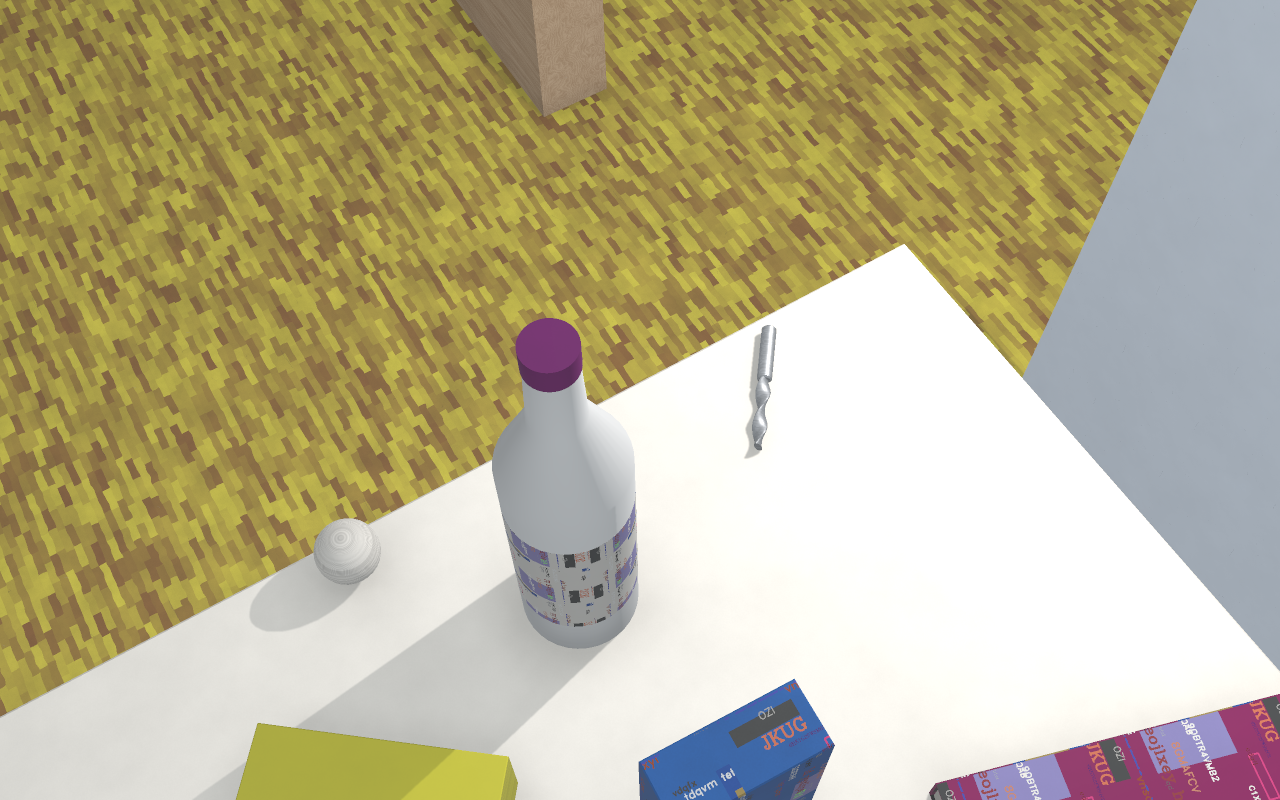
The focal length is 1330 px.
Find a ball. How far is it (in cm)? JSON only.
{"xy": [347, 551], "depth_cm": 83.9}
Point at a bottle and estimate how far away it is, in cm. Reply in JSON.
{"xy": [567, 496], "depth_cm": 67.5}
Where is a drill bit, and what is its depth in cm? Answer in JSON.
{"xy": [763, 382], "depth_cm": 93.5}
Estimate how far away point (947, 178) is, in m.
2.01
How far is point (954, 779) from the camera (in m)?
0.78
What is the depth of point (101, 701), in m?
0.83
